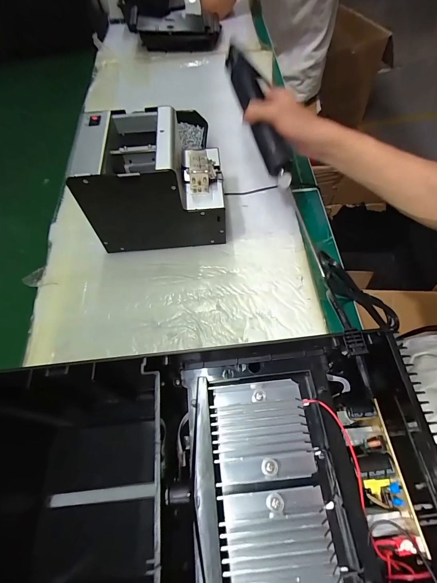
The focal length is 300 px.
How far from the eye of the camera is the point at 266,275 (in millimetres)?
420

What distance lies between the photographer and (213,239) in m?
0.442

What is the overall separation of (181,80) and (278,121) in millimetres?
414

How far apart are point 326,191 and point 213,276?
93.5 centimetres

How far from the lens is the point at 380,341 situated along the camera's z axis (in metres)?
0.231

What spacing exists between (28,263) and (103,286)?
795 millimetres

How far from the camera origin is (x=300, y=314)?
388mm

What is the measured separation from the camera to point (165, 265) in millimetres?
440

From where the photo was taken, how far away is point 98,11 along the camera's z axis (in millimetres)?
871

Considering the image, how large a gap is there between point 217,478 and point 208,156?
0.385 metres

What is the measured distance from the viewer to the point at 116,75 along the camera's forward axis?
28.66 inches

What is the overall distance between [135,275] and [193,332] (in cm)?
12.4

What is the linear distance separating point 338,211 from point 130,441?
1141 mm

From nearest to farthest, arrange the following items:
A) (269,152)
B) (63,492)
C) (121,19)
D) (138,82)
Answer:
1. (63,492)
2. (269,152)
3. (138,82)
4. (121,19)

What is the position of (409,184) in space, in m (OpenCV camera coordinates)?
(0.239, -0.134, 0.374)

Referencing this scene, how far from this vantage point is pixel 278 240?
451 millimetres

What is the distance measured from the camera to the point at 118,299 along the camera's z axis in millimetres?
413

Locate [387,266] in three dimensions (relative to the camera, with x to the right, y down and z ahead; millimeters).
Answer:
(649, -95, 1149)

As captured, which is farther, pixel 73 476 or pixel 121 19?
pixel 121 19

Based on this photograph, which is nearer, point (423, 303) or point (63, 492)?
point (63, 492)

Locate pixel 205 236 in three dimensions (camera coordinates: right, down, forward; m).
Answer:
(-0.019, -0.080, 0.435)

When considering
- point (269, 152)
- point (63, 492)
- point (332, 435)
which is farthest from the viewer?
point (269, 152)

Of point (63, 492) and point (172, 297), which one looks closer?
point (63, 492)
